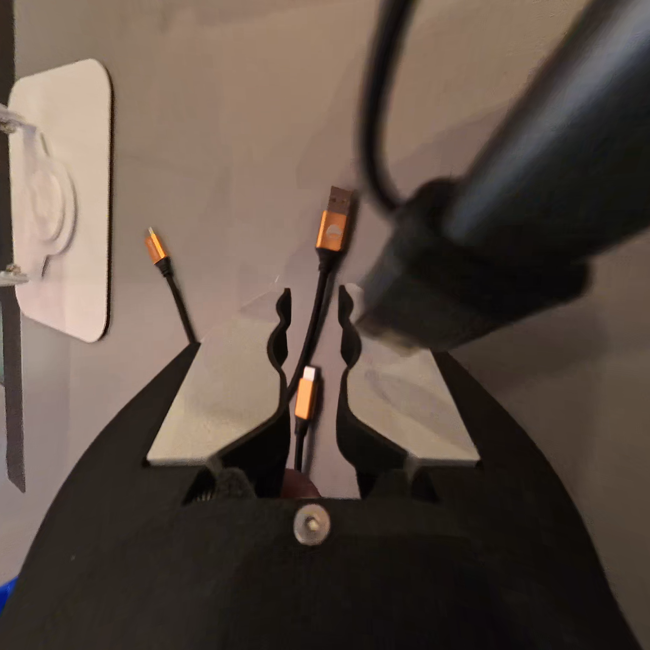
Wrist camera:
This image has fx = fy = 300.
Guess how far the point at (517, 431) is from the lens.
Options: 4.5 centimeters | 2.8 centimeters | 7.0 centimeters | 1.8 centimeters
7.0 centimeters
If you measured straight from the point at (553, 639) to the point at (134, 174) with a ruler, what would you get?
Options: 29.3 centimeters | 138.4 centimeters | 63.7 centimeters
29.3 centimeters
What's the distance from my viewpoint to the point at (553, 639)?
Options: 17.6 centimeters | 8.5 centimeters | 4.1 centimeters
4.1 centimeters
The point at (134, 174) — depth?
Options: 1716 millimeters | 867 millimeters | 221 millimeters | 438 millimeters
221 millimeters
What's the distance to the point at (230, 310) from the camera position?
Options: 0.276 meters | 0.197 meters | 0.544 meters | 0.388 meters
0.197 meters
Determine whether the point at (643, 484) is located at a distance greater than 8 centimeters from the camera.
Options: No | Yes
Yes
